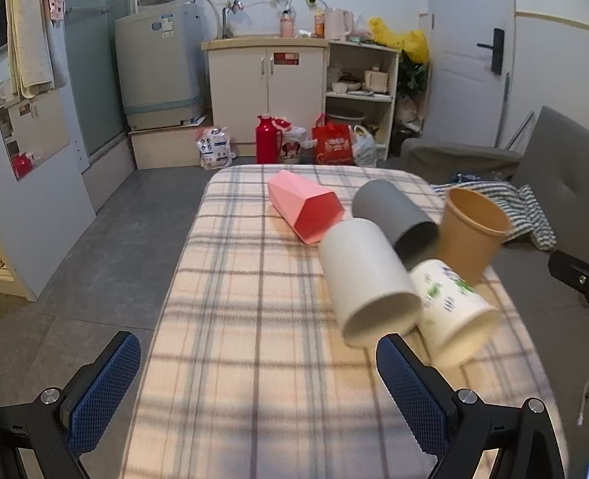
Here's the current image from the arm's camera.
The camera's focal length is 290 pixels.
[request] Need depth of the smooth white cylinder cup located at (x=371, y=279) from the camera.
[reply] Estimated at 20.7 cm.
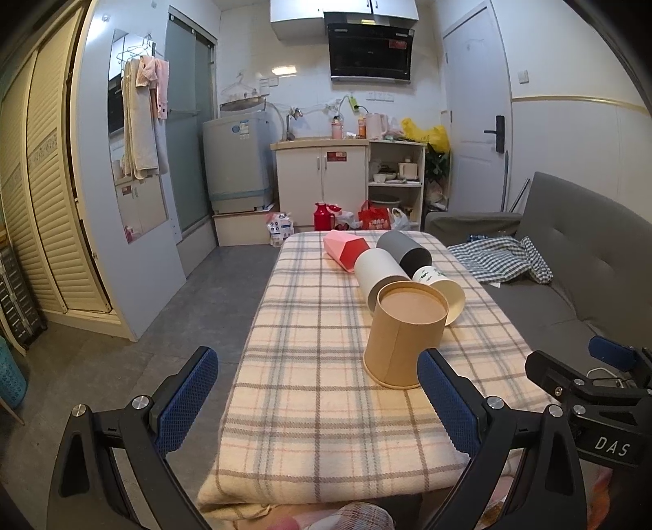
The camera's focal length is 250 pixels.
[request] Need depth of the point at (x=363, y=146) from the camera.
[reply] Estimated at 169.6 cm.
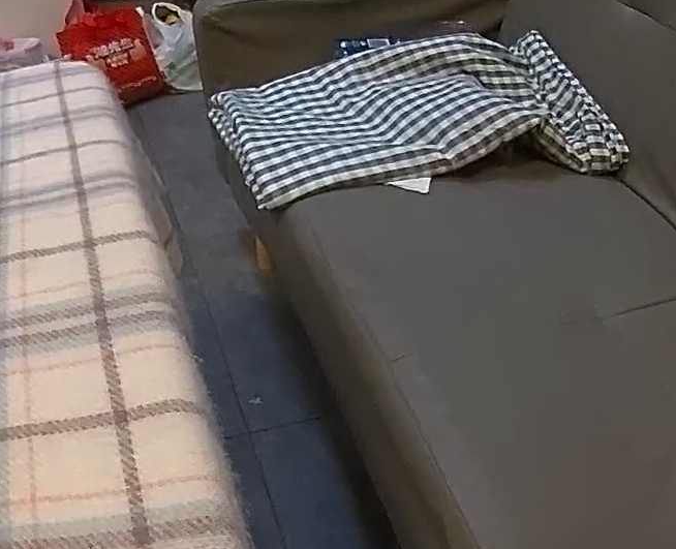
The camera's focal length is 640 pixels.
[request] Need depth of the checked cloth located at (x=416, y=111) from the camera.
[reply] Estimated at 79.9 cm.
